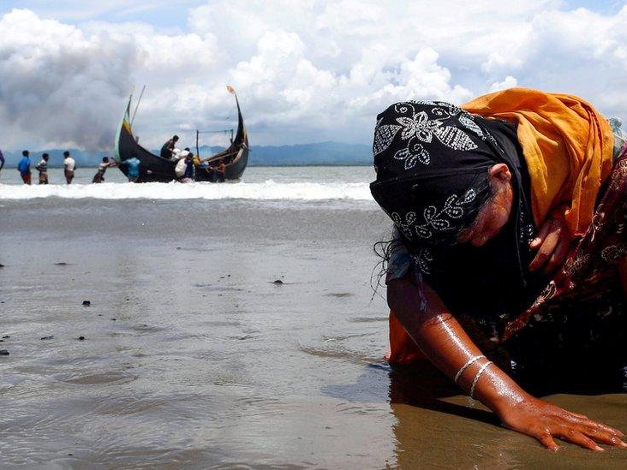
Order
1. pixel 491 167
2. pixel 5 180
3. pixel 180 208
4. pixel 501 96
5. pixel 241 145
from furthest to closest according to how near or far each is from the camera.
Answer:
pixel 5 180, pixel 241 145, pixel 180 208, pixel 501 96, pixel 491 167

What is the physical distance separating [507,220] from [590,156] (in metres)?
0.26

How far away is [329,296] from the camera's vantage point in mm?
3972

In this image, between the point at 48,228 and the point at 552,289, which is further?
the point at 48,228

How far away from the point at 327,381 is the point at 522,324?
66cm

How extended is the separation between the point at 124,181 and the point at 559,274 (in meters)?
36.7

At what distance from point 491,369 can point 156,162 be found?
25073mm

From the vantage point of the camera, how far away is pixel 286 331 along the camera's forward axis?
10.2 ft

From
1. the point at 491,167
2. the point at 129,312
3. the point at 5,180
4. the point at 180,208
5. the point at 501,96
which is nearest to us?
the point at 491,167

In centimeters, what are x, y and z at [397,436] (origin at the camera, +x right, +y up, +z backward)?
(21, -51, -188)

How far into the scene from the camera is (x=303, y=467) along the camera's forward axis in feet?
5.40

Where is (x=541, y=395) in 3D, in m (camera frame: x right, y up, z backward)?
(0.68, -0.48, -2.21)

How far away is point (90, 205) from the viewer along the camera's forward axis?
1332cm

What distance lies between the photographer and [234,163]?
30.3 metres

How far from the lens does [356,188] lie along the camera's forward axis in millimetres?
16710

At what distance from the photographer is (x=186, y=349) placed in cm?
280

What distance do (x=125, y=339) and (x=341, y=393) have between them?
110cm

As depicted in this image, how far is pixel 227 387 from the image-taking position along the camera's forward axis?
2.28 metres

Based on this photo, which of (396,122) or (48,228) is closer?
(396,122)

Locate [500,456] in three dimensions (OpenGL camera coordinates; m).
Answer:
(0.43, -0.51, -1.71)

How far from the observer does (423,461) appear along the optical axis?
170cm

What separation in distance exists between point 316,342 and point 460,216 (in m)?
1.26
